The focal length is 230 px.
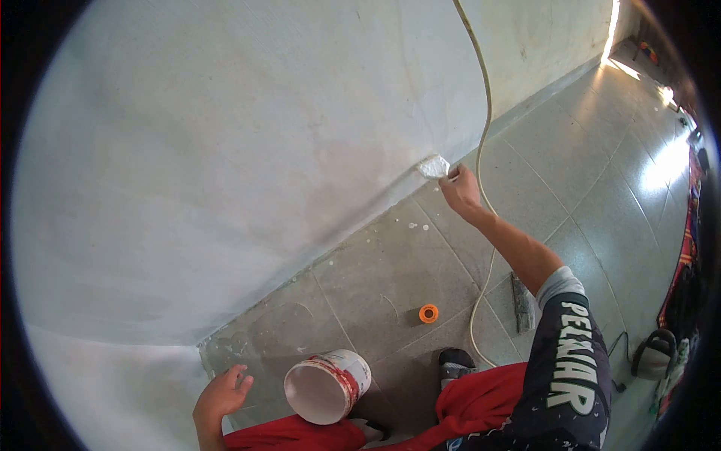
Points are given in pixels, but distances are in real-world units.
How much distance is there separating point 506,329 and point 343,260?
539 millimetres

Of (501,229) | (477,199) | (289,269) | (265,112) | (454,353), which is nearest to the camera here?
(265,112)

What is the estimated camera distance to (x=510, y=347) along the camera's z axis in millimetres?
486

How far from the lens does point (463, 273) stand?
0.593m

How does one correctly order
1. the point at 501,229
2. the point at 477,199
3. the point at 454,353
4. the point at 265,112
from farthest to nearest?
the point at 454,353, the point at 477,199, the point at 501,229, the point at 265,112

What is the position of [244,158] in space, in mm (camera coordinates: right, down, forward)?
(-181, -105, 304)

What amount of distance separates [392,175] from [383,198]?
97mm

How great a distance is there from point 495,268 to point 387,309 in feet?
1.083

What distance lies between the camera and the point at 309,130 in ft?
1.094

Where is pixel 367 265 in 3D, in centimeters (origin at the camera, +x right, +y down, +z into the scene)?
(1.0, 11.2, 68.8)

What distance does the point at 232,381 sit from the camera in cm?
30.7

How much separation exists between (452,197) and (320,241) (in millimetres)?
392

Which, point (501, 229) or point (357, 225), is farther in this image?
point (357, 225)

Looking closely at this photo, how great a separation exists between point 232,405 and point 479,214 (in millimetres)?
566

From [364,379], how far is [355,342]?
125 mm

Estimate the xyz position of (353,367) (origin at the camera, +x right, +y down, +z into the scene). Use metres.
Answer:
(-0.029, 0.369, 0.529)

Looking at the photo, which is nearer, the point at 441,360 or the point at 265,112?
the point at 265,112

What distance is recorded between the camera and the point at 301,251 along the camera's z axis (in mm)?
643

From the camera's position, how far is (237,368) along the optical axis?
1.170ft

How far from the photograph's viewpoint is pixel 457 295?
58.3 centimetres

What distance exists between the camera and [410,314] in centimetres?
60.9

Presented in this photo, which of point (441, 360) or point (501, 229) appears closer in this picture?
point (501, 229)

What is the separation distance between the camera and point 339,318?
66.5 centimetres
